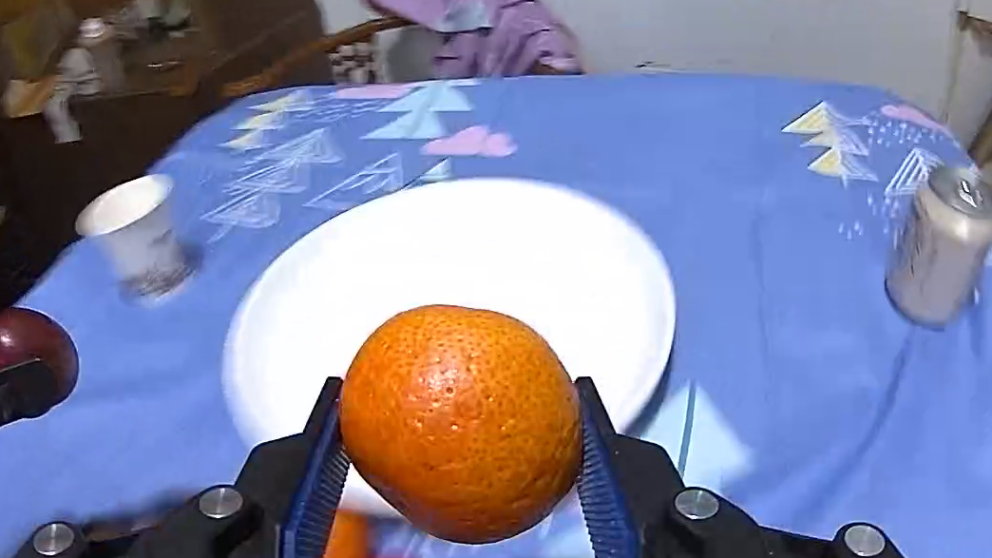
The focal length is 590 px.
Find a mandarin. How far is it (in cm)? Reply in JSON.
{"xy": [460, 413], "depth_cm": 9.1}
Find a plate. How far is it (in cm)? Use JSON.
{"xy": [544, 254], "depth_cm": 38.8}
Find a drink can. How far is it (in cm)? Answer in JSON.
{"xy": [951, 228], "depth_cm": 25.0}
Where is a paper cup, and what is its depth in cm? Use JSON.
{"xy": [143, 259], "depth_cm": 39.3}
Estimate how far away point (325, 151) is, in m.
0.578
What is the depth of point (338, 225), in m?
0.409
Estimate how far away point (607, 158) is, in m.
0.487
